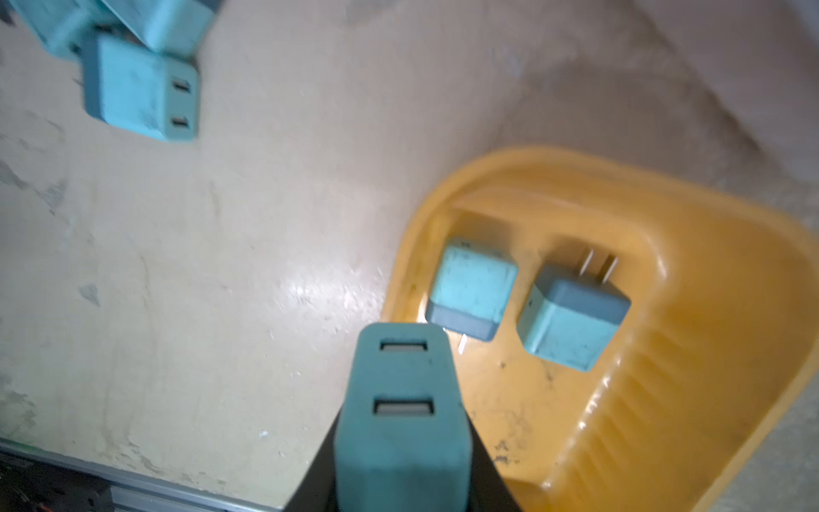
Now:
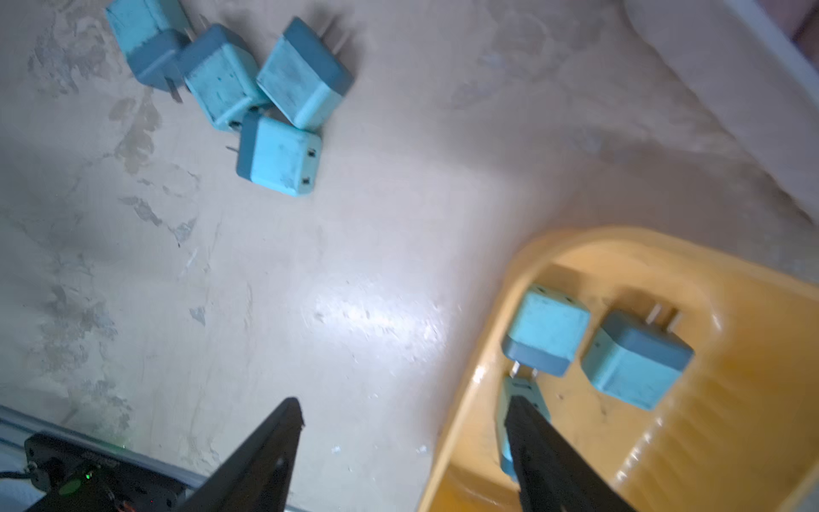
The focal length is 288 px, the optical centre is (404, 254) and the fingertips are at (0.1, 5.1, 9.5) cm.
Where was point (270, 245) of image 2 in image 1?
[158, 207]
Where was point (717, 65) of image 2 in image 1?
out of view
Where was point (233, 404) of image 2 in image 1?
[146, 392]
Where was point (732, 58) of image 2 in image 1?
out of view
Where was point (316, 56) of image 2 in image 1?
out of view
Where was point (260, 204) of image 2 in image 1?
[138, 156]
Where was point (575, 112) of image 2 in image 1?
[492, 24]
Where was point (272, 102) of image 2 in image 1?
[116, 16]
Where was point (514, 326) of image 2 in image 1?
[435, 287]
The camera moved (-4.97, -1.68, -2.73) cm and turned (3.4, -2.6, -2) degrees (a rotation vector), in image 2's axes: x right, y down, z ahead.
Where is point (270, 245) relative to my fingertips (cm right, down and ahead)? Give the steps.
Same point in image 1: (158, 207)
Lens distortion: small
Without the rotation = (158, 207) rotated by (-3.4, 2.6, 2) degrees = (183, 218)
Disparity in x = 183 - 270 = -87 px
Pixels from centre = 183 - 404 = -221 px
Depth = (focal length * move right - pixels from centre * move ahead) / disparity = (288 * (-4.97) - (-221) * (-2.73)) / (-87) = (-1431.36 - 603.33) / (-87) = -2034.69 / (-87) = 23.4 cm
Right of the camera = (x - centre x) * depth / focal length = (270 - 404) * 23.4 / 288 = -10.9 cm
Down from the camera = (y - centre y) * depth / focal length = (245 - 254) * 23.4 / 288 = -0.7 cm
Offset = (right, down, depth) - fingertips = (-10.9, -0.7, 23.4) - (0.1, 5.1, 9.5) = (-11.0, -5.8, 13.9) cm
Between the fingers? no
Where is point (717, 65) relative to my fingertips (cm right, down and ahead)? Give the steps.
Same point in image 1: out of view, so can't triangulate
Estimated depth ~ 13.0 cm
Right of the camera ~ 14.2 cm
Down from the camera ~ -8.0 cm
Offset = (right, down, depth) - fingertips = (14.2, -8.0, 13.0) - (0.1, 5.1, 9.5) = (14.1, -13.1, 3.5) cm
Between the fingers? no
